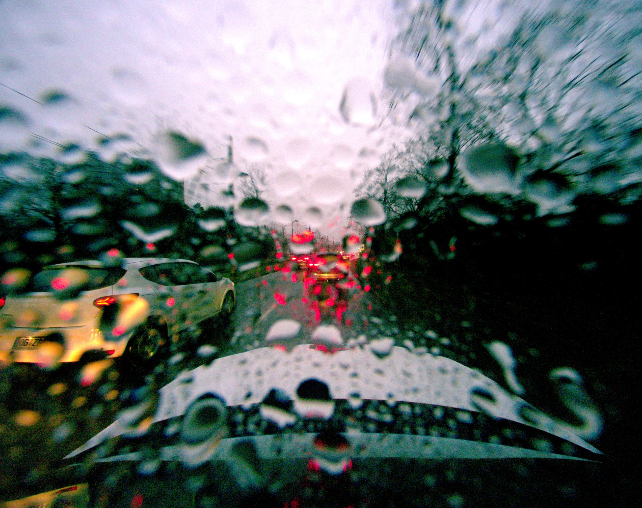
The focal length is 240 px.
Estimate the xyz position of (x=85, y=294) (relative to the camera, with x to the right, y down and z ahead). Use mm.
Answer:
(-2689, 458, 2686)

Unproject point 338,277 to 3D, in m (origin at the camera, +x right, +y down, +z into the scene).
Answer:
(0.53, 1.04, 10.07)

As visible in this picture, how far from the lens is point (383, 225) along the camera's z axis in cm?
2479

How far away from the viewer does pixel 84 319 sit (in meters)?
2.59

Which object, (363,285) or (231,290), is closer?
(231,290)

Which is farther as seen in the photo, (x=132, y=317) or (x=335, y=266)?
(x=335, y=266)

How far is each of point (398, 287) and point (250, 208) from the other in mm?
14877

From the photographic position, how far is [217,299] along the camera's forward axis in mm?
5086

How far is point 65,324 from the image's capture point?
8.05 feet

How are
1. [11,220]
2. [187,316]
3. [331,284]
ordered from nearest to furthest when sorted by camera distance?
[187,316] → [331,284] → [11,220]

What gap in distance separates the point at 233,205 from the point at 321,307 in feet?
28.4

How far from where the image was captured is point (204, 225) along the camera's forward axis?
3009 centimetres

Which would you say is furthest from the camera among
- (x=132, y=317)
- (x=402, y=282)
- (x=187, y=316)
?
(x=402, y=282)

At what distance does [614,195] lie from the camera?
9.10 metres

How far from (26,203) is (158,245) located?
21667mm

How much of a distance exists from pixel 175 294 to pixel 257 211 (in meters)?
16.8

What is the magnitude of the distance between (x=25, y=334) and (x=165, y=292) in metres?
1.52

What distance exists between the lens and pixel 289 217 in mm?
30059

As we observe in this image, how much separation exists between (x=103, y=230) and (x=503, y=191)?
4670 cm

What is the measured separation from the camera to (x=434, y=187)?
23.8 ft

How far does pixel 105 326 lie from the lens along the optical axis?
2738mm

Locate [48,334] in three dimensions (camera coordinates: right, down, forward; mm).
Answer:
(-2734, 796, 2368)

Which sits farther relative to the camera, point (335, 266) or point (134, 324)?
point (335, 266)
